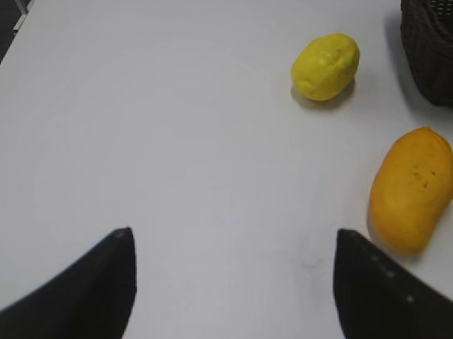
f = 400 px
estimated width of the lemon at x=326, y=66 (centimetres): 8.0
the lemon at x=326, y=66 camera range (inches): 16.1
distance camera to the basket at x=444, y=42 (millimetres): 369
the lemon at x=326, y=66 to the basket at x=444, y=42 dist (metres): 0.106
